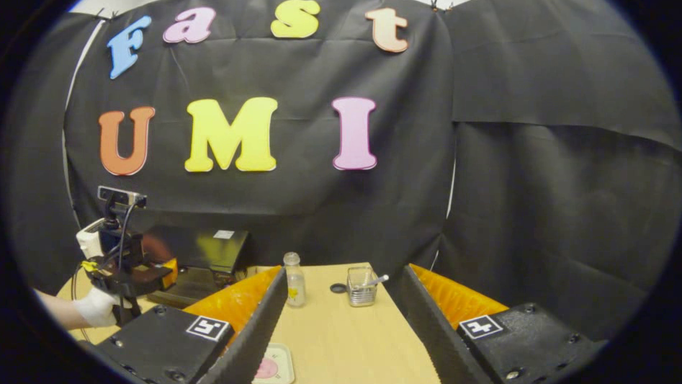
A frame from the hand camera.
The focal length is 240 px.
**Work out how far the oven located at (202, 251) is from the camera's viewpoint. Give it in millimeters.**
Approx. 473 mm

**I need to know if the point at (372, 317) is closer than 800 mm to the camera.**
Yes

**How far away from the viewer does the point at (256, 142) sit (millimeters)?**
Approx. 768 mm

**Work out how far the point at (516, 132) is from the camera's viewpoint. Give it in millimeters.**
Approx. 588 mm

